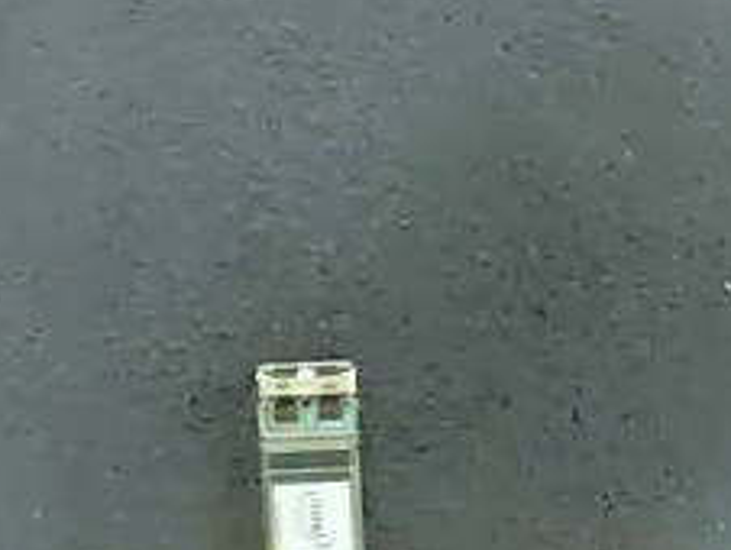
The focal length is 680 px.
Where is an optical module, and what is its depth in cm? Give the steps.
Position in the image: (318, 538)
Opposite edges: (266, 540), (363, 535)
Apparent span = sqrt((363 - 266)**2 + (540 - 535)**2) = 97 px
Real span ~ 1.5 cm
Depth = focal length * real span / apparent span = 680 * 1.5 / 97 = 10.5 cm
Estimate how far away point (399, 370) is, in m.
0.10
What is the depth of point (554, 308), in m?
0.10
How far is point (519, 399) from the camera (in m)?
0.10
